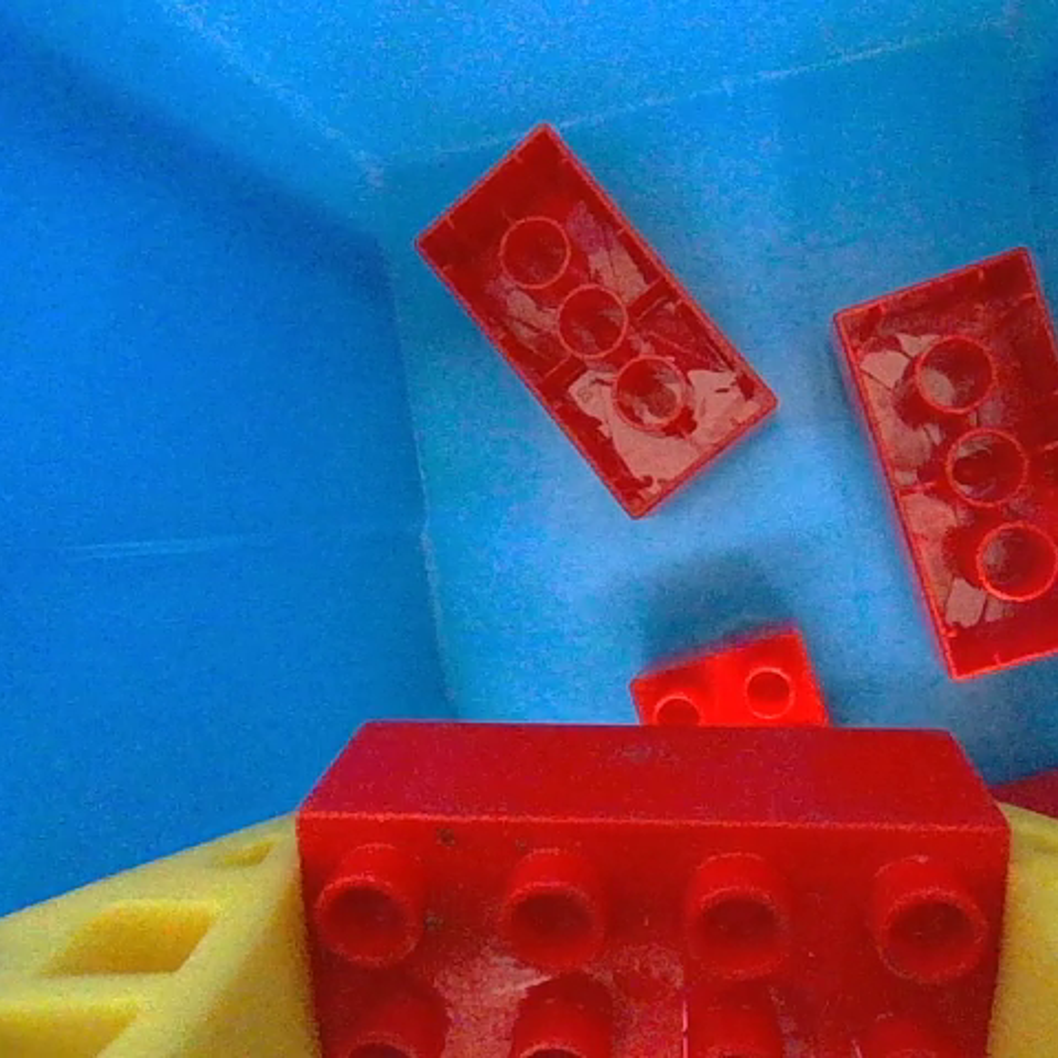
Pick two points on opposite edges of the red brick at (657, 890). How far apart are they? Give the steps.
Real span ≈ 6.0 cm
Edge pixels: (303, 890), (1006, 890)
Span in pixels = 1006 - 303 = 703 px
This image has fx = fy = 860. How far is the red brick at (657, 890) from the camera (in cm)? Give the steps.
Distance from the camera = focal length · real span / span in pixels = 860 · 6.0 / 703 = 7.3 cm
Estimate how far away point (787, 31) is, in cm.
15.3
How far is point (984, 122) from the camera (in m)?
0.155
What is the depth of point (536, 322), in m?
0.160
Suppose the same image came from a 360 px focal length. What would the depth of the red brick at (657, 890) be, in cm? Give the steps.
Distance from the camera = focal length · real span / span in pixels = 360 · 6.0 / 703 = 3.1 cm
